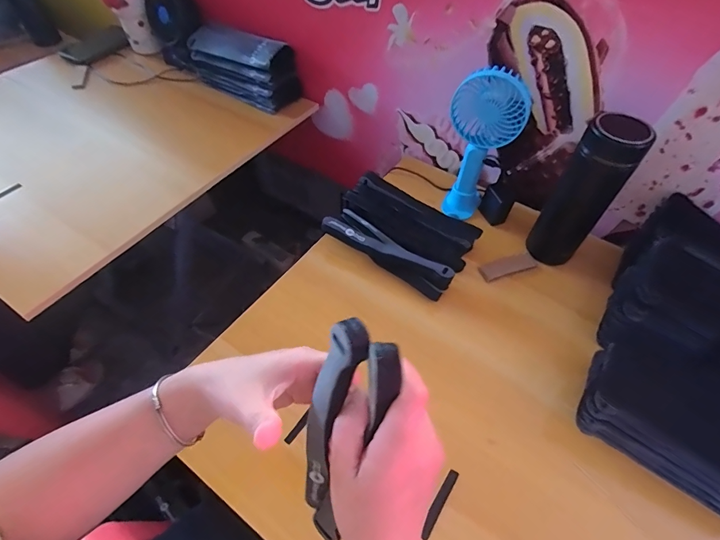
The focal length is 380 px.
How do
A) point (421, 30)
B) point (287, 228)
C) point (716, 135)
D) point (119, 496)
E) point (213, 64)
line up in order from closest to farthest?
point (119, 496) → point (716, 135) → point (421, 30) → point (213, 64) → point (287, 228)

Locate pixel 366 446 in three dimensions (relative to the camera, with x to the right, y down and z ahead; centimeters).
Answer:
(0.4, 11.2, 24.1)

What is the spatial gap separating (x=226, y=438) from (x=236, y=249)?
0.88 meters

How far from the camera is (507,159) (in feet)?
2.13

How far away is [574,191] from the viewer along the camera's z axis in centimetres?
50.7

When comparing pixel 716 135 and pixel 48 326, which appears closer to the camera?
pixel 716 135

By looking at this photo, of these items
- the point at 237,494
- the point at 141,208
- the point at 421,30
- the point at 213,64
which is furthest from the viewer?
the point at 213,64

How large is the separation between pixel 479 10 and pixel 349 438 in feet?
1.96

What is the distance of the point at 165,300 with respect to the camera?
44.90 inches

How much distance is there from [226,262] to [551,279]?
97.7cm

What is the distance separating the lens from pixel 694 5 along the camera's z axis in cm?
43.0

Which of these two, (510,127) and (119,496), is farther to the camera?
(510,127)

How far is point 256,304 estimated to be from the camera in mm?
527

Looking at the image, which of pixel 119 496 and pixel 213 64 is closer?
pixel 119 496

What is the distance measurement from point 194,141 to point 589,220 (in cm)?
72.6

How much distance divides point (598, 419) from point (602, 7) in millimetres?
492

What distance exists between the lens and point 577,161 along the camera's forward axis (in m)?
0.49

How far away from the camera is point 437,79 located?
25.10 inches

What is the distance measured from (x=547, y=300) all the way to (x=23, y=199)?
2.858ft

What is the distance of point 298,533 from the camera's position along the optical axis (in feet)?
1.38

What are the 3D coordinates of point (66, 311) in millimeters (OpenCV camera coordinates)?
(-609, 85, 787)

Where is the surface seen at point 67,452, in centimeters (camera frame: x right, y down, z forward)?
(-22.3, 13.9, 29.0)

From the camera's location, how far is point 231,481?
1.397 ft
